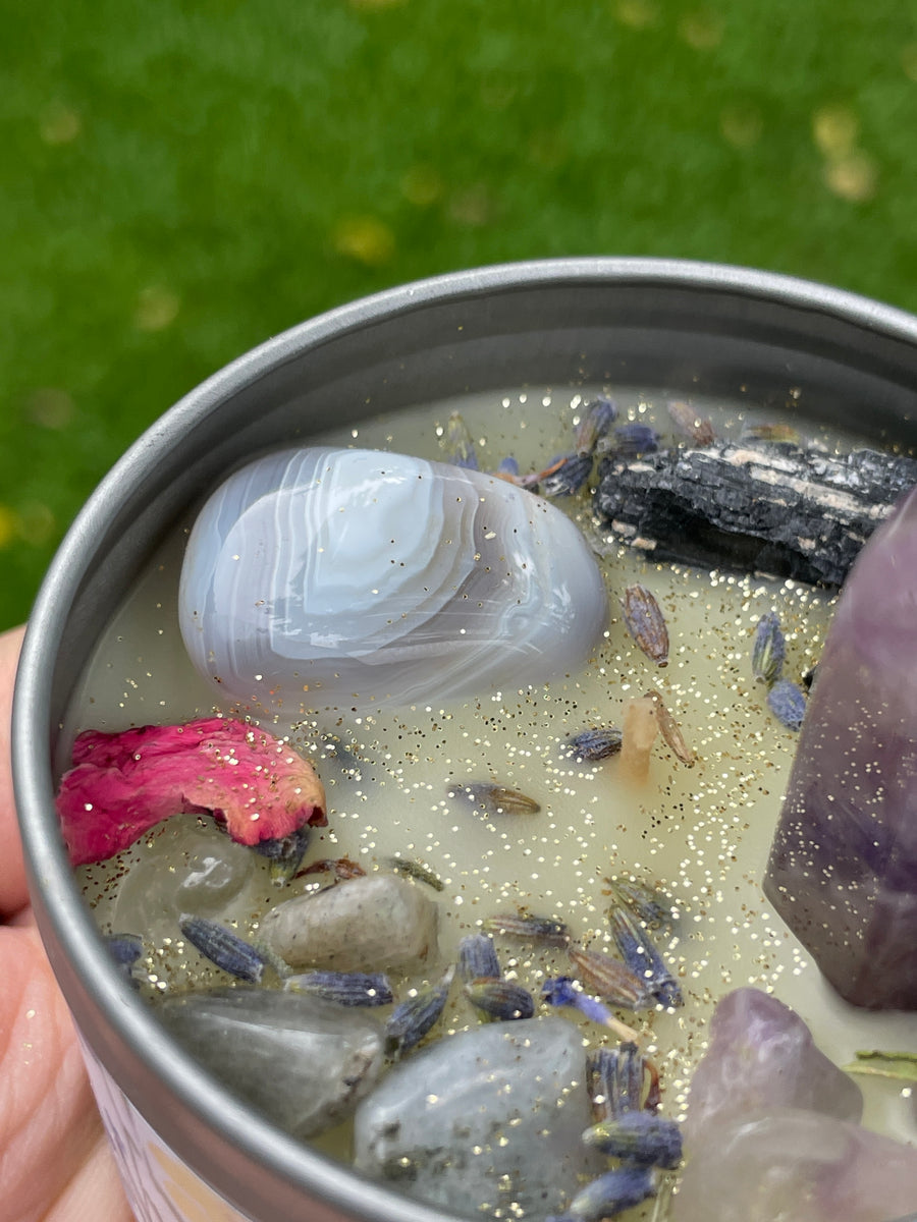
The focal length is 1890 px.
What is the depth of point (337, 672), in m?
0.119
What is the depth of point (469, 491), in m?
0.123
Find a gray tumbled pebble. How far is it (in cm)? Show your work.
Position in the image: (281, 1050)
Endpoints: (157, 1006), (372, 1084)
Apparent size = sqrt((372 - 157)^2 + (1084 - 1006)^2) = 229 px
Actual size ≈ 1.3 cm
Depth = focal length * actual size / apparent size = 1890 * 1.3 / 229 = 10.7 cm
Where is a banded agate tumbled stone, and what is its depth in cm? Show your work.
Position in the image: (381, 582)
Endpoints: (183, 579), (601, 587)
Apparent size = sqrt((601 - 183)^2 + (587 - 579)^2) = 418 px
Actual size ≈ 2.7 cm
Depth = focal length * actual size / apparent size = 1890 * 2.7 / 418 = 12.2 cm
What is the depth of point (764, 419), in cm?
13.4
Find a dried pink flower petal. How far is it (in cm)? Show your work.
Position in the image: (184, 783)
Endpoints: (57, 793), (317, 776)
Apparent size = sqrt((317 - 57)^2 + (793 - 776)^2) = 261 px
Actual size ≈ 1.6 cm
Depth = focal length * actual size / apparent size = 1890 * 1.6 / 261 = 11.6 cm
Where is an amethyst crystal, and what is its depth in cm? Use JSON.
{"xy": [763, 1067], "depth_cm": 10.7}
